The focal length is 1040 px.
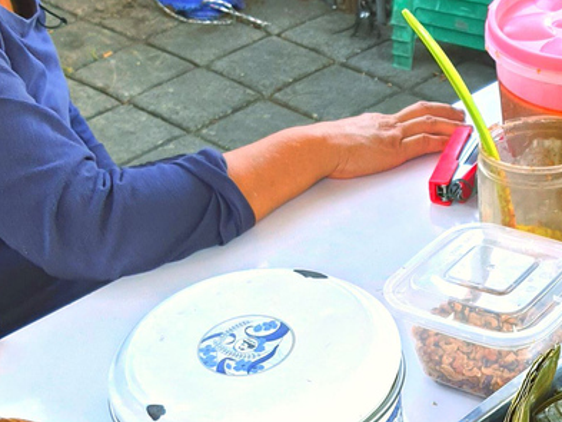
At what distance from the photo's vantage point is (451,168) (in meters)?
1.29

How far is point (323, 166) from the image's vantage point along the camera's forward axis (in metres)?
1.34

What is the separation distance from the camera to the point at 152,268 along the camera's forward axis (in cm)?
122

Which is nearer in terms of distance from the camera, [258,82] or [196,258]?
[196,258]

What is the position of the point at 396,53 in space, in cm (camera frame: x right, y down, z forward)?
(38, -51, 339)

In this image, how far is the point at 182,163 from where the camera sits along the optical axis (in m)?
1.29

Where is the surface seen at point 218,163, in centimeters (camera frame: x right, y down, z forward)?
(-8, -6, 128)

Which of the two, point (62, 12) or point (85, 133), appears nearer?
point (85, 133)

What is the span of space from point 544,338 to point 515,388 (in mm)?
50

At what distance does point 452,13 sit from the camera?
3.16 m

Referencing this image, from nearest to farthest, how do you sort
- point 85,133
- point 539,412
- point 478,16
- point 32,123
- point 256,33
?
point 539,412, point 32,123, point 85,133, point 478,16, point 256,33

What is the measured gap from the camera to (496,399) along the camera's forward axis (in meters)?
0.88

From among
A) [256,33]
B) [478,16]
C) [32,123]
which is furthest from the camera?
[256,33]

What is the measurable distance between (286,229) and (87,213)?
0.80 feet

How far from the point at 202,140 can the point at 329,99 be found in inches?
16.8

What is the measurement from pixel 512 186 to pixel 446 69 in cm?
14

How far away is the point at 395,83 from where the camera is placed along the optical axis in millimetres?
3325

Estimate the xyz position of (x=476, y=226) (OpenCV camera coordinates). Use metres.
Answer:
(0.19, 0.01, 0.99)

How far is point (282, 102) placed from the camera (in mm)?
3320

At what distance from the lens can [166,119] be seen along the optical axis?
3.32 meters

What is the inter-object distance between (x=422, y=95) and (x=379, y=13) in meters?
0.52

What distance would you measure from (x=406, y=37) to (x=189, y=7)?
0.92m

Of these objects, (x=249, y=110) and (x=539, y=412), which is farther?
(x=249, y=110)
